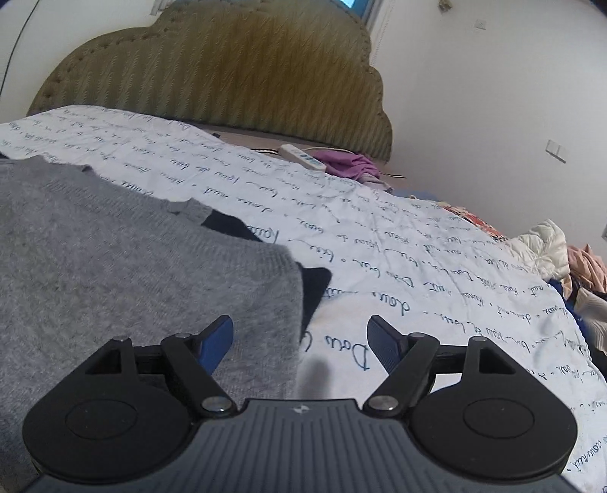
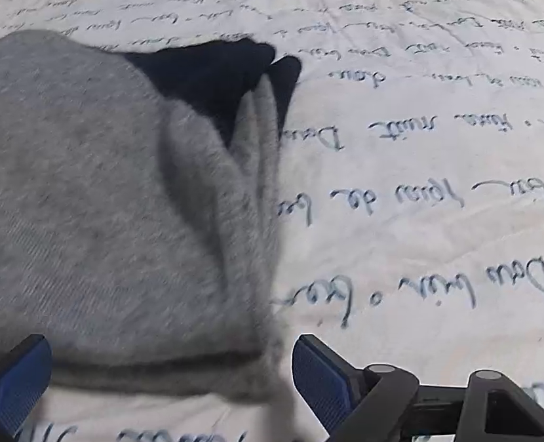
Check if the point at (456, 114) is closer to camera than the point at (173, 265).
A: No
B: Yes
A: No
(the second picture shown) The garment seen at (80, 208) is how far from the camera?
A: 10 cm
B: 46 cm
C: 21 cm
C: 21 cm
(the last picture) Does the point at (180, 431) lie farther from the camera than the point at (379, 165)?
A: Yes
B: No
B: No
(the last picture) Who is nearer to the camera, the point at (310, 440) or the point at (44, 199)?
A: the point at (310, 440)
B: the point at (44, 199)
A: the point at (310, 440)
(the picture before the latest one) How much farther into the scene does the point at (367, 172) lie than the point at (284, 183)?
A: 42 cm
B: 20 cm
A: 42 cm
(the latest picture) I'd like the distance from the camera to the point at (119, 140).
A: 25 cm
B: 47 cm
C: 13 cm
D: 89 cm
A: 25 cm
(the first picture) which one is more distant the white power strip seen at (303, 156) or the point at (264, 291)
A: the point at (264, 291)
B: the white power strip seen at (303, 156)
B: the white power strip seen at (303, 156)
